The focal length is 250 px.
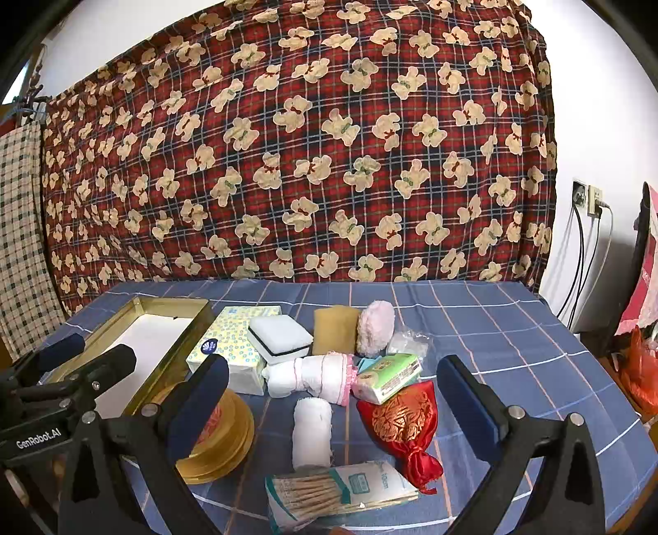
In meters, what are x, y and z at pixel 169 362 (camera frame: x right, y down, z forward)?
(-0.198, 0.097, 0.252)

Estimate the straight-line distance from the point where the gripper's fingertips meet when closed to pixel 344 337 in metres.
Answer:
0.173

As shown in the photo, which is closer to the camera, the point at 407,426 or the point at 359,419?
the point at 407,426

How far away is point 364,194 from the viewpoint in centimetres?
47.9

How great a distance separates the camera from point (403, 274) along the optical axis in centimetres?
54.9

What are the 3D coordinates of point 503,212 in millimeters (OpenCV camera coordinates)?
(385, -158, 459)

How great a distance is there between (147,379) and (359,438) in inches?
9.11

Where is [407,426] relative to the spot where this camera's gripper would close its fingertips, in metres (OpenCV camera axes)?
(0.066, 0.092, 0.064)

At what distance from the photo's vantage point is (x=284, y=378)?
24.5cm

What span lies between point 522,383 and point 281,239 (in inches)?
19.75

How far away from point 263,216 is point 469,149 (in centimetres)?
45.0

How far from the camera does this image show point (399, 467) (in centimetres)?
17.9

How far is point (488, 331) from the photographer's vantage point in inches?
14.14

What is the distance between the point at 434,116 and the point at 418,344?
1.430 ft

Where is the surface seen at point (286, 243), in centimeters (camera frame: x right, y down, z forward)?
(-9.5, -8.3, 52.2)

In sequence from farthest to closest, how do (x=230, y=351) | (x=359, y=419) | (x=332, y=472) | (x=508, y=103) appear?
1. (x=508, y=103)
2. (x=230, y=351)
3. (x=359, y=419)
4. (x=332, y=472)

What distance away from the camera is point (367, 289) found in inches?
20.28

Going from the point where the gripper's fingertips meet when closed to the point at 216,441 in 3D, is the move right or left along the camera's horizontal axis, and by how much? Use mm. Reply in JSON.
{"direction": "left", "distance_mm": 93}

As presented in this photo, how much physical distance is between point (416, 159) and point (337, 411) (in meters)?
0.461

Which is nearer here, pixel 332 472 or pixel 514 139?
pixel 332 472

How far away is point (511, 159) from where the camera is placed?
410 mm

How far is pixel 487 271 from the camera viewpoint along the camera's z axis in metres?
0.524

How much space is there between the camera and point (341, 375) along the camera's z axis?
0.799 ft

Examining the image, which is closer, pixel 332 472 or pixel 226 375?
pixel 226 375

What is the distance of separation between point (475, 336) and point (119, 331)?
619 mm

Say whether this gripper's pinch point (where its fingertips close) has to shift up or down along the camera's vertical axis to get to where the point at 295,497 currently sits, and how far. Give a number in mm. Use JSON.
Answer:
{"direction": "down", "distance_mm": 114}

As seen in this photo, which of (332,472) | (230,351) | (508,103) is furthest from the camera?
(508,103)
